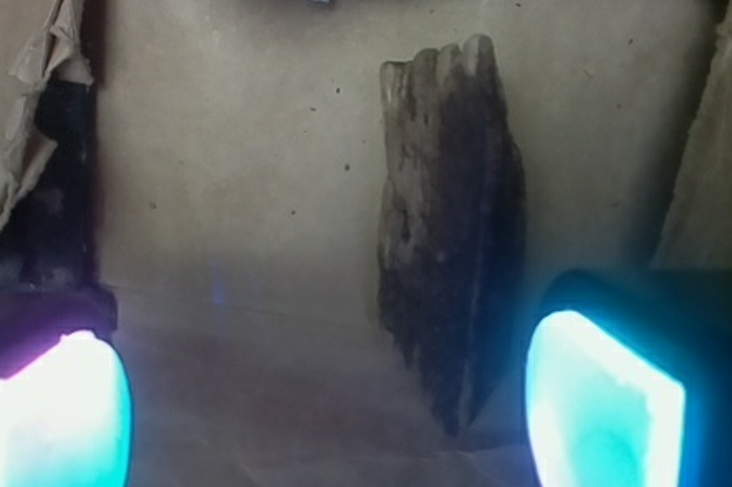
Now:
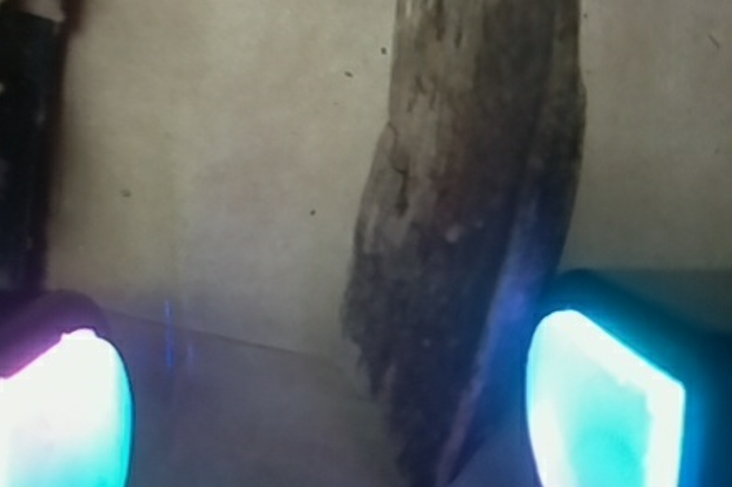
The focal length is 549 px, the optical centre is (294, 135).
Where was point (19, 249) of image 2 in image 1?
[77, 252]
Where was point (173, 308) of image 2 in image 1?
[196, 288]
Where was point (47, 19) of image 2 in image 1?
[81, 83]
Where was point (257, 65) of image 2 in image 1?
[243, 106]
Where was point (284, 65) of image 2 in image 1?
[263, 105]
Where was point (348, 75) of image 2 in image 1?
[312, 110]
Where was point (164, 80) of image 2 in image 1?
[174, 120]
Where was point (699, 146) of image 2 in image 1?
[576, 152]
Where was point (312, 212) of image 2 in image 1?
[292, 213]
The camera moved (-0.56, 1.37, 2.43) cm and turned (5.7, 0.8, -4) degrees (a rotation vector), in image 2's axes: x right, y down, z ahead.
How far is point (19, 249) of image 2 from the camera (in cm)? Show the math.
In image 1: (77, 252)
Lens distortion: small
Corrected for the turn = (77, 252) rotated by (-5.7, -0.8, 4) degrees = (53, 295)
Parallax in y = 295 − 249 = 46 px
Pixels from centre = 295 − 135 = 160 px
Depth = (focal length × move down − pixels from centre × move ahead) ÷ parallax = (549 × 1.37 − 160 × 2.43) ÷ 46 = (752.13 − 388.8) ÷ 46 = 363.33 ÷ 46 = 7.9 cm
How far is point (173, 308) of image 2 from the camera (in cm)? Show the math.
In image 1: (196, 288)
Lens distortion: small
Corrected for the turn = (196, 288) rotated by (-5.7, -0.8, 4) degrees = (172, 341)
Parallax in y = 341 − 308 = 33 px
Pixels from centre = 341 − 135 = 206 px
Depth = (focal length × move down − pixels from centre × move ahead) ÷ parallax = (549 × 1.37 − 206 × 2.43) ÷ 33 = (752.13 − 500.58) ÷ 33 = 251.55 ÷ 33 = 7.6 cm
